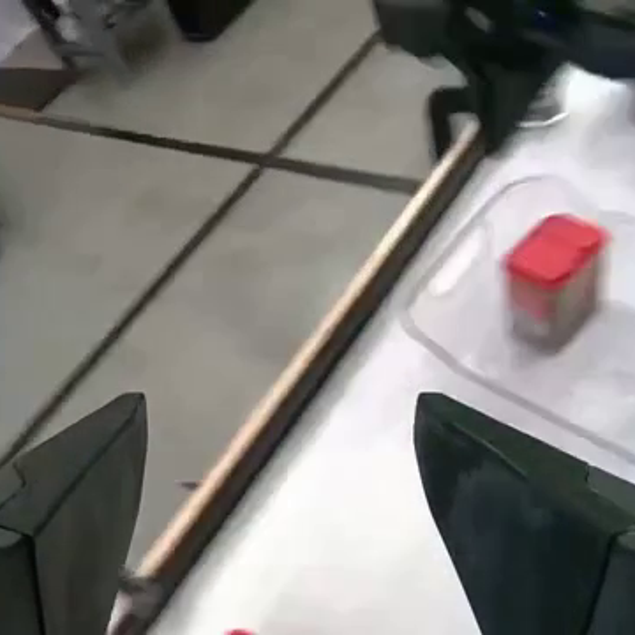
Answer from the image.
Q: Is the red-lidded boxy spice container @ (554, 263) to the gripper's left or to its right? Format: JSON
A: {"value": "right"}
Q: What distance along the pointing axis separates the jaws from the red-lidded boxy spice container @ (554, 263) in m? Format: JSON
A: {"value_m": 0.296}
